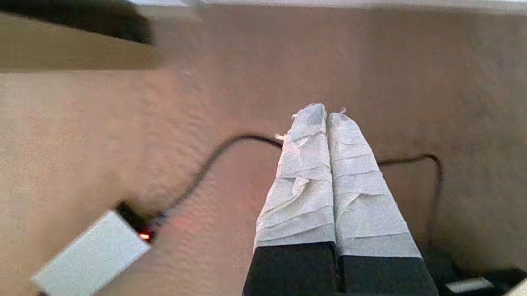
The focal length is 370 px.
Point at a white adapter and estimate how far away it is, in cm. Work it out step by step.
Location: (91, 260)
Edges: (84, 232), (119, 273)
Size in the image = √((119 - 84)² + (273 - 232)²) = 54 px
Physical size ≈ 10.5 cm
Distance = focal length · physical size / size in the image = 370 · 10.5 / 54 = 71.9 cm
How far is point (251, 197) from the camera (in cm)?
77.7
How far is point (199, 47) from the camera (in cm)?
71.8
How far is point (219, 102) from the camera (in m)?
0.739
